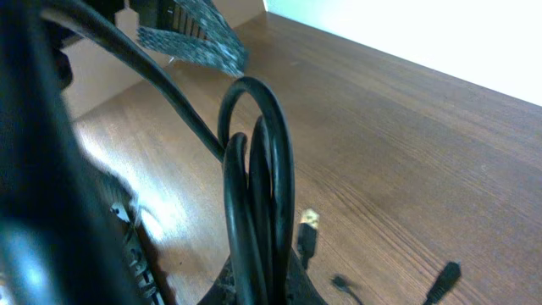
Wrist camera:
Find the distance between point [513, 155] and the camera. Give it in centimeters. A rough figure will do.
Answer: 47
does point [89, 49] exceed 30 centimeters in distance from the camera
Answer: Yes.
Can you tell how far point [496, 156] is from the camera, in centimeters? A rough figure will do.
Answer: 48
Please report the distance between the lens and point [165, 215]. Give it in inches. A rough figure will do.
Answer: 22
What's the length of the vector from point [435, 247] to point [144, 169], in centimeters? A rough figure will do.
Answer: 61
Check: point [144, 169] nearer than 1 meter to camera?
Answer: Yes.
